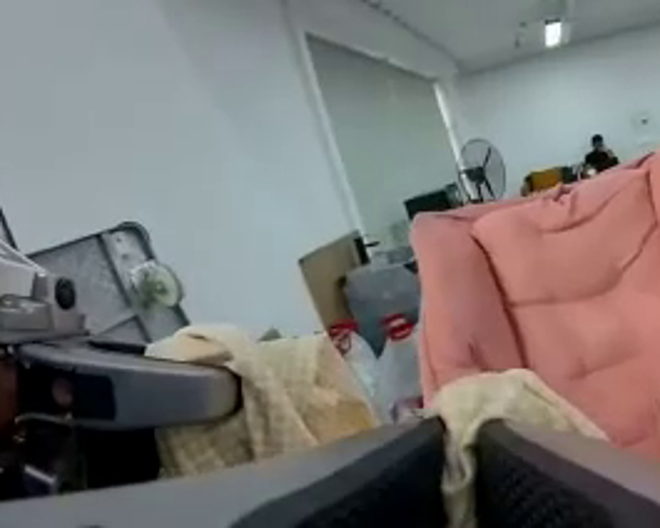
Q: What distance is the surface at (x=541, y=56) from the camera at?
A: About 4.24 m.
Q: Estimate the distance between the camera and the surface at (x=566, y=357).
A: About 0.59 m.
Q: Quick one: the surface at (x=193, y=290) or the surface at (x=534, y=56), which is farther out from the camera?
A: The surface at (x=534, y=56).
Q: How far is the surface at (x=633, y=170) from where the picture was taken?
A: About 0.57 m.
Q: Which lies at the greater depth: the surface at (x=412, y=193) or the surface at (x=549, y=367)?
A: The surface at (x=412, y=193).
